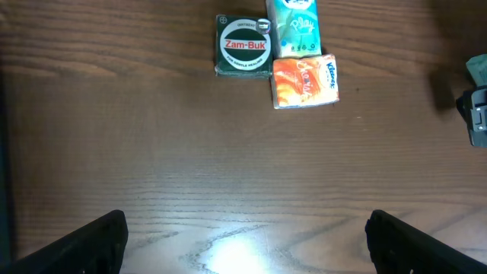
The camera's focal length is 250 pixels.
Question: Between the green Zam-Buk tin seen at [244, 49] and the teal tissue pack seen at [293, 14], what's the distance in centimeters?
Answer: ~6.6 cm.

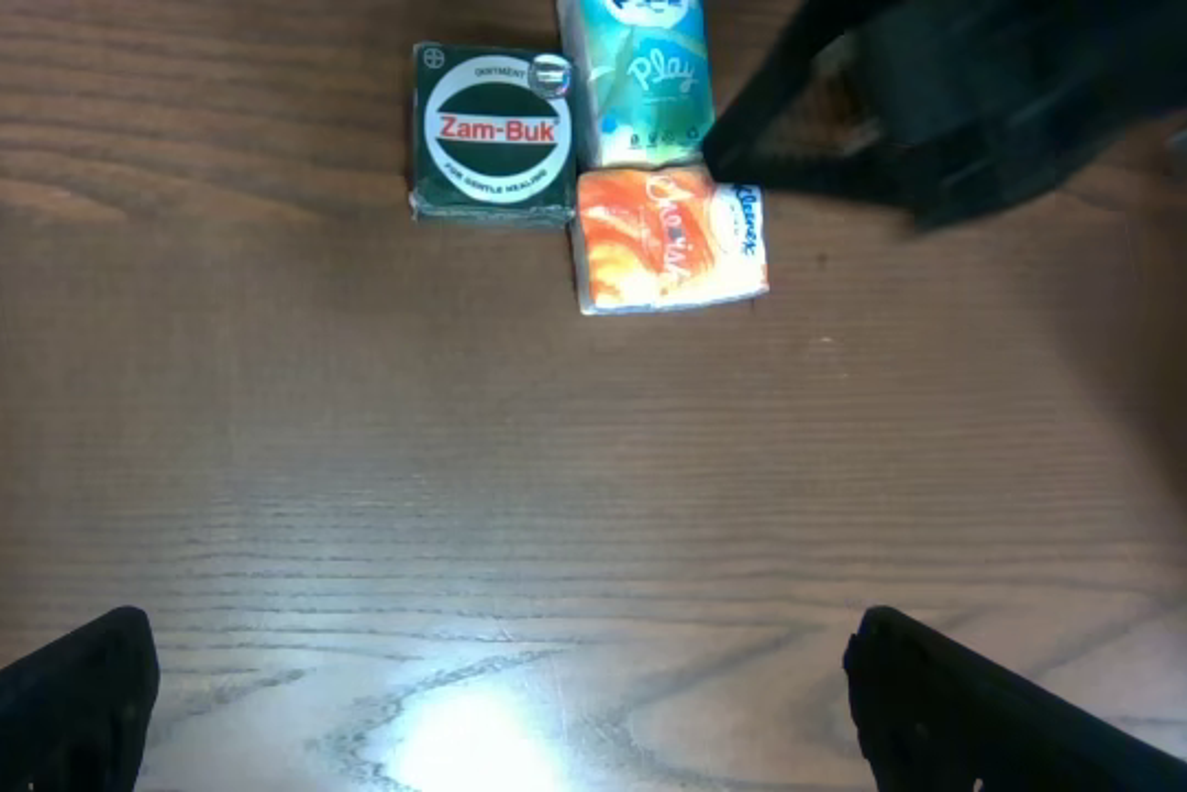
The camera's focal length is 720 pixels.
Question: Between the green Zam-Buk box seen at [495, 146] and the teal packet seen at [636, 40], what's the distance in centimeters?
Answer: ~6.6 cm.

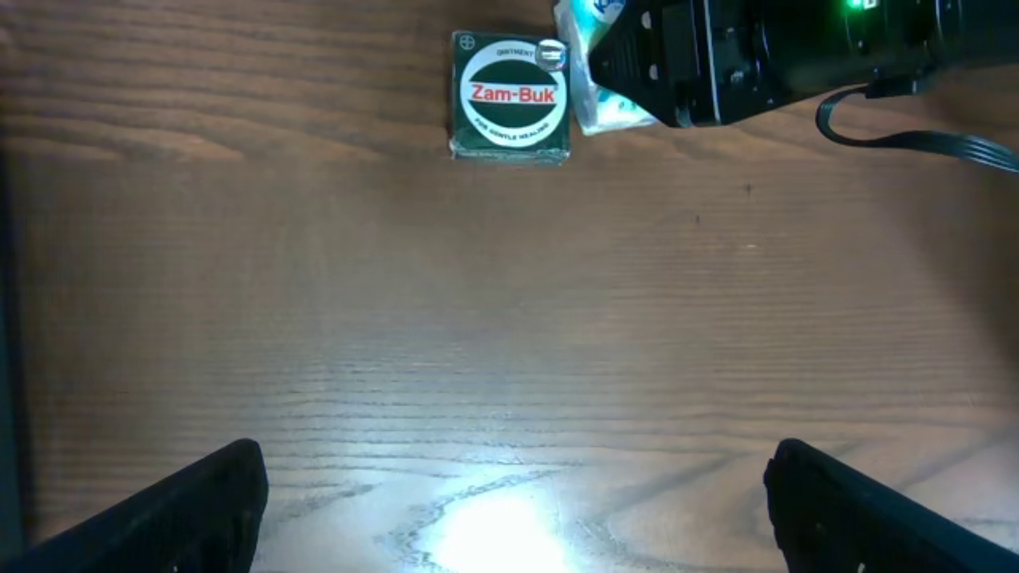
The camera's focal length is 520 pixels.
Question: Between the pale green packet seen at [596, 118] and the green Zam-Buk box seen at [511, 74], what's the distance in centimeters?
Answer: ~5.0 cm.

